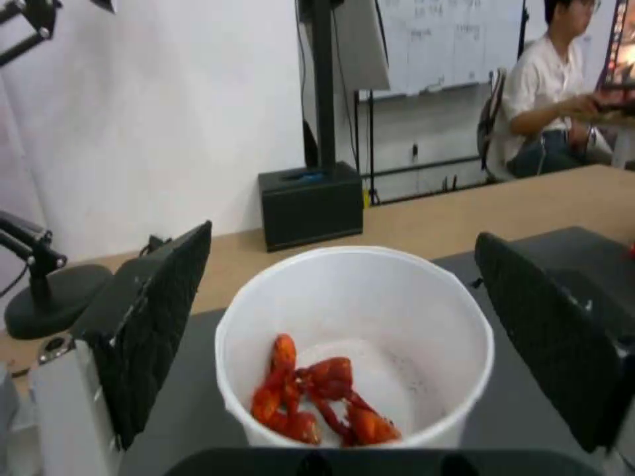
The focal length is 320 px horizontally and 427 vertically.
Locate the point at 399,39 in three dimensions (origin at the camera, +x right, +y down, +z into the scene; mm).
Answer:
(682, -1250, 2651)

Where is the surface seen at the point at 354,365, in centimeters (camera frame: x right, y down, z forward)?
(4.2, 10.7, 36.0)

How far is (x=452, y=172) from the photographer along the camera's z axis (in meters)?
3.211

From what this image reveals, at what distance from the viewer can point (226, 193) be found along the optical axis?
2.343 feet

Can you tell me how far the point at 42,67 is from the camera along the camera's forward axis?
0.579 metres

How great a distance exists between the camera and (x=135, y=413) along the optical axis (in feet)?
0.261

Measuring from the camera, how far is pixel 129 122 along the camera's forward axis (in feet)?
2.084

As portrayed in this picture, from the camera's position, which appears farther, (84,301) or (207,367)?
(84,301)

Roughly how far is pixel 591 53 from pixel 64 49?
3.834m

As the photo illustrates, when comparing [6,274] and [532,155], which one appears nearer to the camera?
[6,274]

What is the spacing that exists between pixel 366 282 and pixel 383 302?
2.6 cm

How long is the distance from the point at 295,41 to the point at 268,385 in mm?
546

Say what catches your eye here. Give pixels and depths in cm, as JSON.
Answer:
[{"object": "bowl", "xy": [354, 344], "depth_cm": 37.8}]

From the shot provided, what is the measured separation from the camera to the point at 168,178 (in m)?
0.678

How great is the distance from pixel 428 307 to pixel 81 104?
685mm

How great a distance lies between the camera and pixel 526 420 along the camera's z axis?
1.011 ft

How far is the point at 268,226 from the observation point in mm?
621

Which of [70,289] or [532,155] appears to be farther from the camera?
[532,155]
